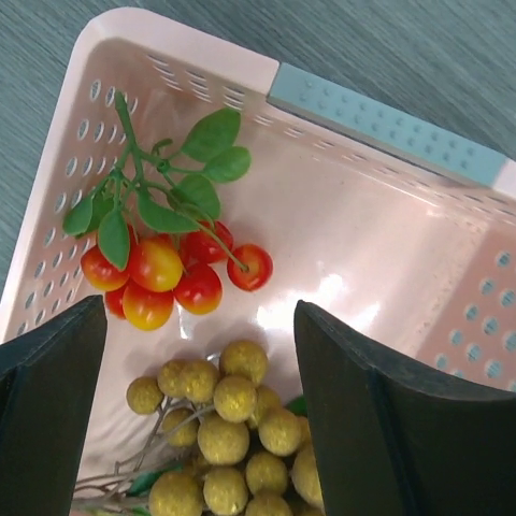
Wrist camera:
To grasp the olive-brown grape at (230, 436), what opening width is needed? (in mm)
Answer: 26 millimeters.
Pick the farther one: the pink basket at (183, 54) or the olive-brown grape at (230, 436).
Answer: The olive-brown grape.
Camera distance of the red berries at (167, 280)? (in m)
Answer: 0.189 meters.
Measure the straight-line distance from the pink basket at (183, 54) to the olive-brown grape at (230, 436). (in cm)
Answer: 17.1 centimeters.
